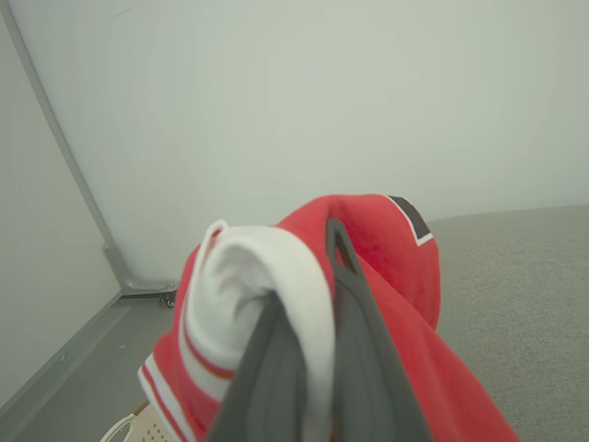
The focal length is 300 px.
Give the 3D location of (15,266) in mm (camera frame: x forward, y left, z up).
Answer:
(777, 722, -116)

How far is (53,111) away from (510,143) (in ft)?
4.111

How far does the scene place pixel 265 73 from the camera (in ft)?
2.436

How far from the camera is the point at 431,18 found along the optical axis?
617 millimetres

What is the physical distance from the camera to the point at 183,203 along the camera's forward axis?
0.955 meters

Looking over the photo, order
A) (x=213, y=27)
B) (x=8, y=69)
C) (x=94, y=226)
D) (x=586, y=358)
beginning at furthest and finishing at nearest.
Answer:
(x=94, y=226), (x=8, y=69), (x=213, y=27), (x=586, y=358)

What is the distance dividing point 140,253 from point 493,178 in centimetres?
111.9

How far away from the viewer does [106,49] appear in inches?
31.95

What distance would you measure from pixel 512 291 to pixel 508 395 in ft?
0.426

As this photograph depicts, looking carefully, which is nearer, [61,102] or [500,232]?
[500,232]

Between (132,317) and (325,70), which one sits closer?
(325,70)

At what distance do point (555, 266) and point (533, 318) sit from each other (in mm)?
97

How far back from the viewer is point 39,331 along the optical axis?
0.795 meters

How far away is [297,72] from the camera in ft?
2.375

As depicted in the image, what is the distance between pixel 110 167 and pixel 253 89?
0.536 metres

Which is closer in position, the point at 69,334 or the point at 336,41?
the point at 336,41

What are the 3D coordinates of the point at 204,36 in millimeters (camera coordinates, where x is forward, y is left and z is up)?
(740, 209, 433)

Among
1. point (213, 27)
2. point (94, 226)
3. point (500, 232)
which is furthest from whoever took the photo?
point (94, 226)

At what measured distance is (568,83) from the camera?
0.599m

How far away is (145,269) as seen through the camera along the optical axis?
3.641ft

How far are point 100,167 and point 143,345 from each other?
0.577 metres

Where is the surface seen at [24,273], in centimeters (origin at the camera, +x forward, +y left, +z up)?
(79.4, 71.3, -13.8)

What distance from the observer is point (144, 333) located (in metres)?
0.999
